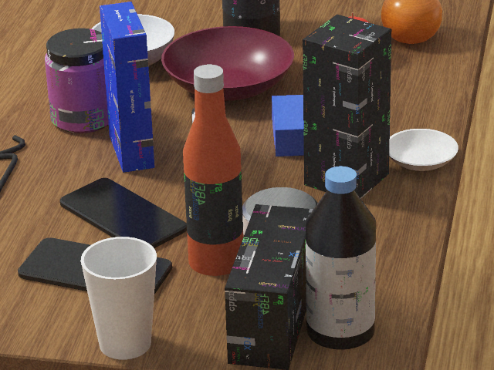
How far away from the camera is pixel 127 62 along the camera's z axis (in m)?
2.040

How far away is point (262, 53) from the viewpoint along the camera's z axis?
2318mm

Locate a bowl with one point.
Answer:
(235, 53)

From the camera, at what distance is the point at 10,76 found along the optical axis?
2324 millimetres

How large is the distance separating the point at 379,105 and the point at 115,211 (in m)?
0.319

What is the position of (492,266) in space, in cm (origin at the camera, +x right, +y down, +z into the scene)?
(44.9, 14.9, 330.2)

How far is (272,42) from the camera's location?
2.313 m

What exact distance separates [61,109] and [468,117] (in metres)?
0.495

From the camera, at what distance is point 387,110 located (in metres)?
2.045

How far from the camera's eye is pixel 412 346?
181.2cm

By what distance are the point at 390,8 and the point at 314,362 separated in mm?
690

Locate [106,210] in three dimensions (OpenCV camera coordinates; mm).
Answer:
(-157, 29, 2028)

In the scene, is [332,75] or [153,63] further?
[153,63]

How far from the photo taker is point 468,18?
2.433 m

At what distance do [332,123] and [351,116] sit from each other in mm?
30

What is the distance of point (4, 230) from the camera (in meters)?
2.014

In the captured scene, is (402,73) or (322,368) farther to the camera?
(402,73)

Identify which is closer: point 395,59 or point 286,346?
point 286,346

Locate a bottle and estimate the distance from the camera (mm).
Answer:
[340,265], 1757 mm
